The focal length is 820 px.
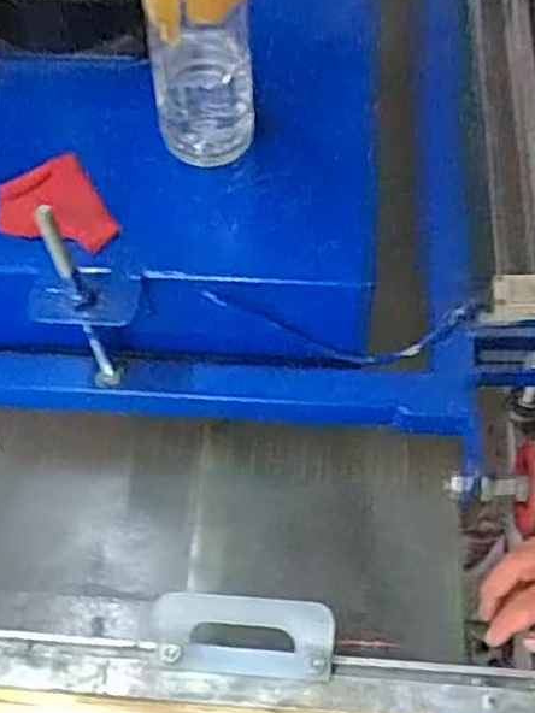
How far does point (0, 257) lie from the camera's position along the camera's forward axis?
0.539 metres

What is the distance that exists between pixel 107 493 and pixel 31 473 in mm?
66

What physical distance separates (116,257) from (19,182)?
8.6cm

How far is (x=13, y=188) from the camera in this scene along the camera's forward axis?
0.562 meters

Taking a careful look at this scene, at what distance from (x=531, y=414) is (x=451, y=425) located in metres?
0.094

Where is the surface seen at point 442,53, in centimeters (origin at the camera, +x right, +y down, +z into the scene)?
(15.7, -26.9, 77.7)

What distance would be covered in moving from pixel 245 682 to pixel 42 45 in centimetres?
47.4

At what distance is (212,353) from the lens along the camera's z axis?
1.957 ft

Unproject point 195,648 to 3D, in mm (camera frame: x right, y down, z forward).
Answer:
(-48, 197, 530)

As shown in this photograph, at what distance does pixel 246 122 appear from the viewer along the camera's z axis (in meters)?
0.574

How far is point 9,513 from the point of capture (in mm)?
621

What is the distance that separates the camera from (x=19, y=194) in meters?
0.558

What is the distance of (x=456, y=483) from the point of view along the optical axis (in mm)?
579

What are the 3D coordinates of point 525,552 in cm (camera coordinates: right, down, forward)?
(17.3, 13.2, 54.0)

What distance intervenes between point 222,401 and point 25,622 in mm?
218

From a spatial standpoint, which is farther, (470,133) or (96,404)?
(470,133)

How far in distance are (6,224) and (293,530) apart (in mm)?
301

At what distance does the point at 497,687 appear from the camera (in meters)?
0.521

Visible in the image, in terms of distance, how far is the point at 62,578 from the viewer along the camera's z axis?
59.6 cm
